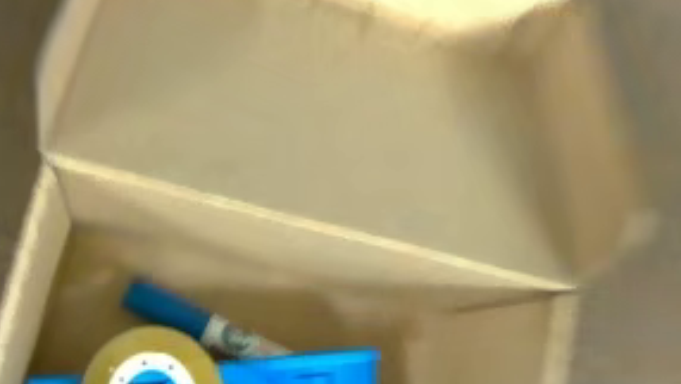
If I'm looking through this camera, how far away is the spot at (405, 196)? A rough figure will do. 0.29 meters or so.
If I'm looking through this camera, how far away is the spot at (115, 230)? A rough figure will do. 0.33 meters or so.
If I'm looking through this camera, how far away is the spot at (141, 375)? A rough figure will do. 0.28 meters or so.
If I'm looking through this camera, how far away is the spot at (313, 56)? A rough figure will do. 0.32 meters or so.
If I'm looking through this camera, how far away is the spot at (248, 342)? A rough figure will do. 0.33 meters or so.
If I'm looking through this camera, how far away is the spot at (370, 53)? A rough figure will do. 0.33 meters or so.
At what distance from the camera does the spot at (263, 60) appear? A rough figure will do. About 0.31 meters.
